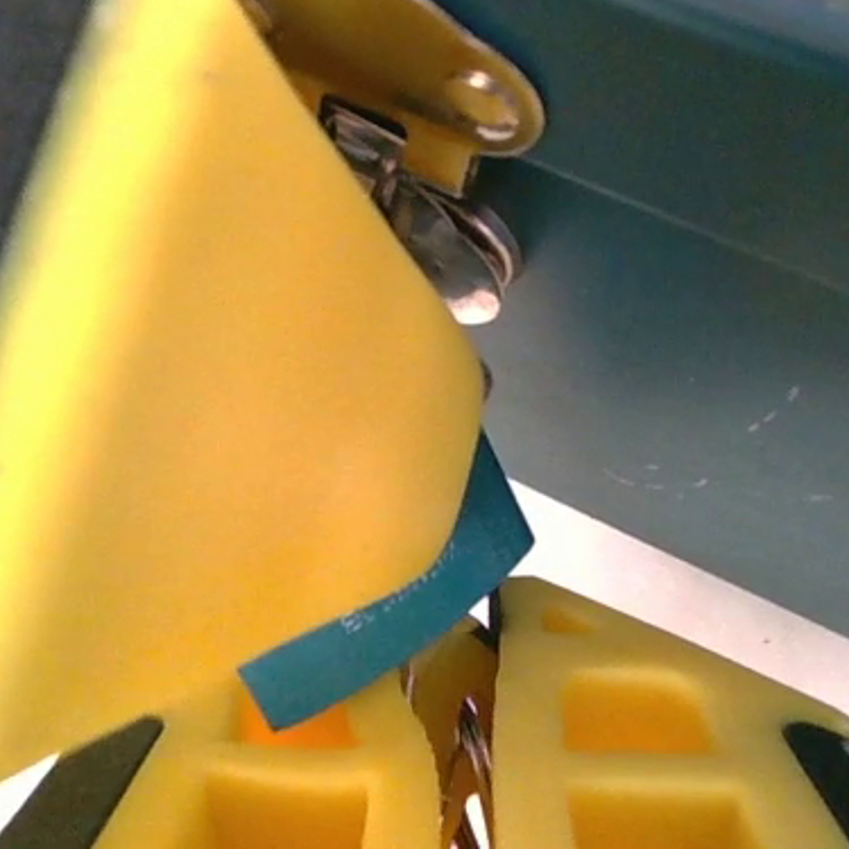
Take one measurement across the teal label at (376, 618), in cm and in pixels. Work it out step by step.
Physical size ≈ 2.3 cm
Opposite edges: (270, 723), (510, 489)
Apparent size = √((510 - 270)² + (723 - 489)²) = 335 px
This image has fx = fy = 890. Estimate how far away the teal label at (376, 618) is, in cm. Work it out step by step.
Distance from the camera = focal length · physical size / apparent size = 890 · 2.3 / 335 = 6.1 cm
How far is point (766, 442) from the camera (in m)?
0.084
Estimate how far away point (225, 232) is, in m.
0.038
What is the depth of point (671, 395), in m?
0.085
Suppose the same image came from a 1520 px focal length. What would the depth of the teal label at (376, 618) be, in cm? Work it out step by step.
Distance from the camera = focal length · physical size / apparent size = 1520 · 2.3 / 335 = 10.4 cm
